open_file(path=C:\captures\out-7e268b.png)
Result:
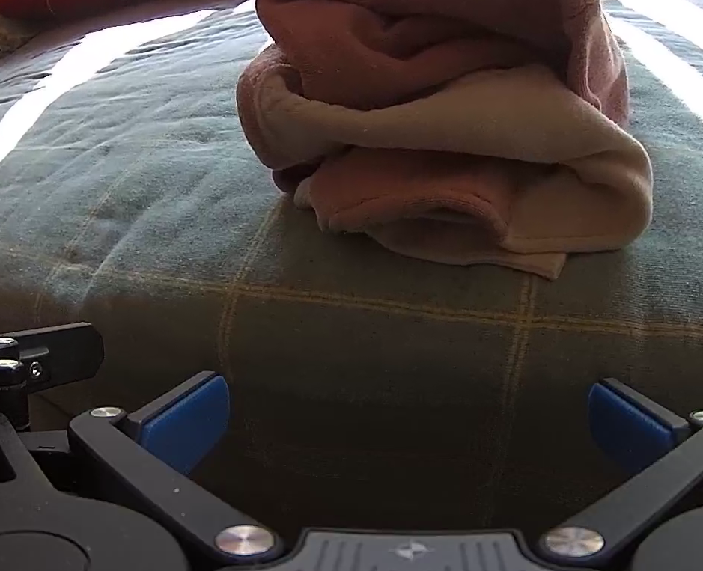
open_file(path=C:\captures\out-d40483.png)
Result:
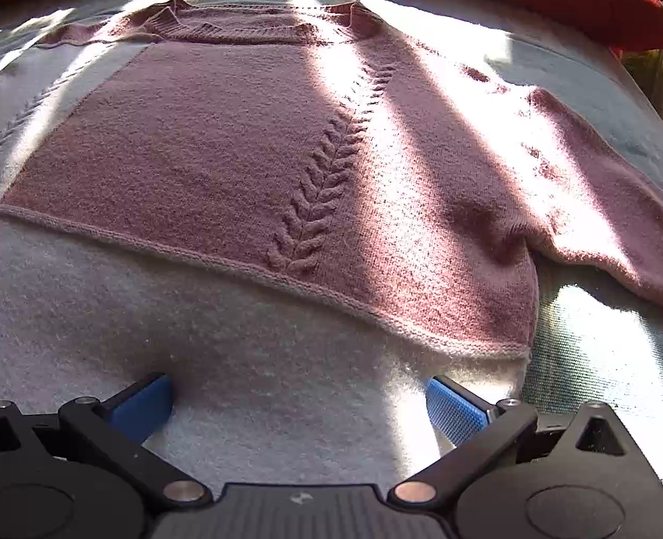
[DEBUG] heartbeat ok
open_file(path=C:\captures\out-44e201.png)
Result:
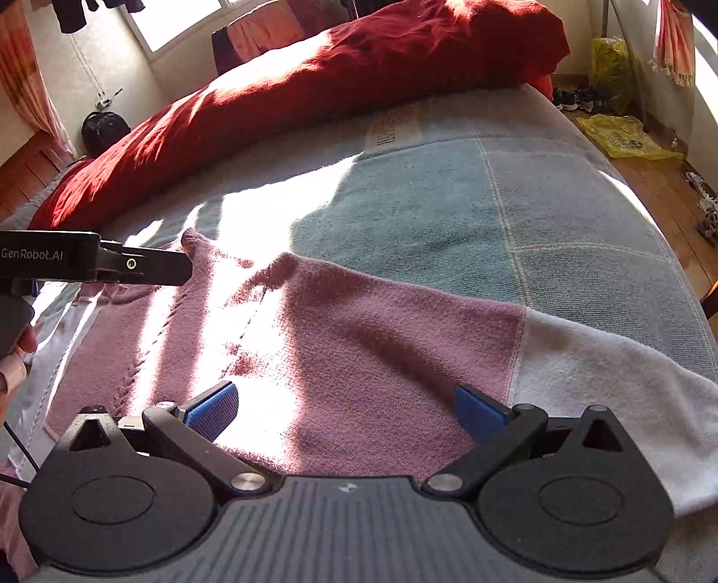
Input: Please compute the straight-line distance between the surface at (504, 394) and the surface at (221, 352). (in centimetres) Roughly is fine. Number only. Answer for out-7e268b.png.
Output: 16
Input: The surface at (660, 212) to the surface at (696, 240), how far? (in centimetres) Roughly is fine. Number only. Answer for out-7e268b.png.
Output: 3
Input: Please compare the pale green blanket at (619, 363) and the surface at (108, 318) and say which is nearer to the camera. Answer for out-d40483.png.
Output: surface at (108, 318)
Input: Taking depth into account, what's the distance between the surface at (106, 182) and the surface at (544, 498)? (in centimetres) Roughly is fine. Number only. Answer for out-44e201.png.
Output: 95
